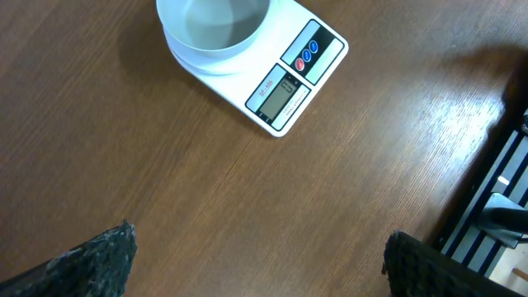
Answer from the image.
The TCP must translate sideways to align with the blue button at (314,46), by 6.3cm right.
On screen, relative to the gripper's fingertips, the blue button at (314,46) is higher.
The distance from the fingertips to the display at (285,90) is 26.1cm.
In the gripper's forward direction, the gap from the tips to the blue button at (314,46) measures 28.7cm.
